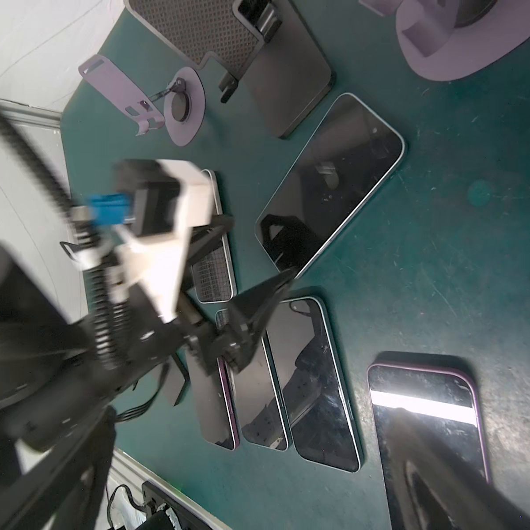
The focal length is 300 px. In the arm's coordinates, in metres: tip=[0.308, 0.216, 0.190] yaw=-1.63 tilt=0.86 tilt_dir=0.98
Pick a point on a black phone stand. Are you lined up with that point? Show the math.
Black phone stand: at (289, 82)
Going straight down, the gripper lands at: (416, 315)
Gap right in the image ≈ -0.103 m
Gap up in the image ≈ 0.181 m
Image right, in the arm's axes = (cos(yaw), sin(yaw)) = (cos(-1.63), sin(-1.63)) = (-0.059, -0.998)
Image up, in the arm's axes = (-sin(yaw), cos(yaw)) = (0.998, -0.059)
Move = gap right * image right + gap up * image up = -0.103 * (-0.059, -0.998) + 0.181 * (0.998, -0.059) = (0.187, 0.092) m
New position = tip + move = (0.308, 0.216) + (0.187, 0.092) = (0.495, 0.308) m
Length of the move = sqrt(0.187^2 + 0.092^2) = 0.208 m
Lined up (within 0.02 m)? 0.208 >= 0.02, so no
